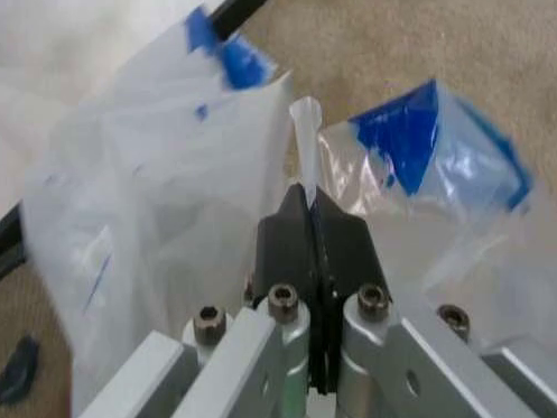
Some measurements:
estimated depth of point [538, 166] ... 53 cm.
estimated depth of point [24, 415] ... 42 cm.
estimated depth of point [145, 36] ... 49 cm.
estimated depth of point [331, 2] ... 67 cm.
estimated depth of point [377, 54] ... 62 cm.
